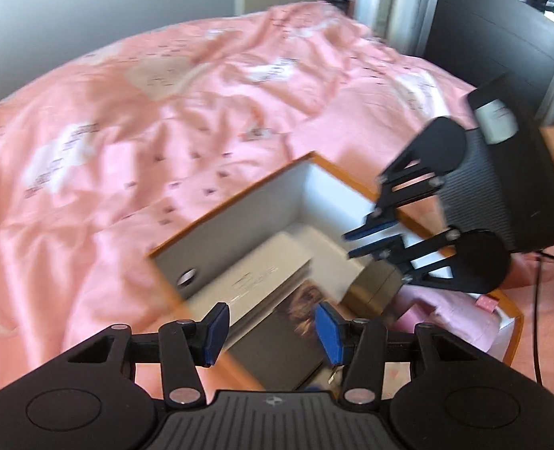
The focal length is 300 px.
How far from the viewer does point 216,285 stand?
28.7cm

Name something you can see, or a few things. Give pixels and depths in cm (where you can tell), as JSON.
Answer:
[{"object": "orange-rimmed box", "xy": [232, 211]}, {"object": "black cable", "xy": [535, 324]}, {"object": "dark cabinet", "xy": [504, 40]}, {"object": "pink patterned duvet", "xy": [113, 131], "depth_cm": 40.1}]

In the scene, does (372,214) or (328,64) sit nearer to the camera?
(372,214)

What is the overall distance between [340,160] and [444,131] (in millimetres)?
197

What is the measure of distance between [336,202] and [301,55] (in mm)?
529

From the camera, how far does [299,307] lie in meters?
0.28

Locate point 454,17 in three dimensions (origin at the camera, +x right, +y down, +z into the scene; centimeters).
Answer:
(107.8, -128.2, 124.9)

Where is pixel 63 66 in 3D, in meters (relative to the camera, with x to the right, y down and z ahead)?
(-0.629, -0.481, 0.623)

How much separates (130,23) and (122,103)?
4.505 ft

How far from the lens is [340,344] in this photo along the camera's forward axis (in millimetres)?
102

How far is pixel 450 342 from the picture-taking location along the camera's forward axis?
7.8cm

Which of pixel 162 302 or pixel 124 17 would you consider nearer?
pixel 162 302

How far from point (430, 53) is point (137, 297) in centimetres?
209.7

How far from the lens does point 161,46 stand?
2.168ft

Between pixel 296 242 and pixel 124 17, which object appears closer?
pixel 296 242

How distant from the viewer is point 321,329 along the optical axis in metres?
0.13

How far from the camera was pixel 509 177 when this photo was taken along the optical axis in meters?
0.13

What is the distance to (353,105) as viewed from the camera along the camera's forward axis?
1.313ft
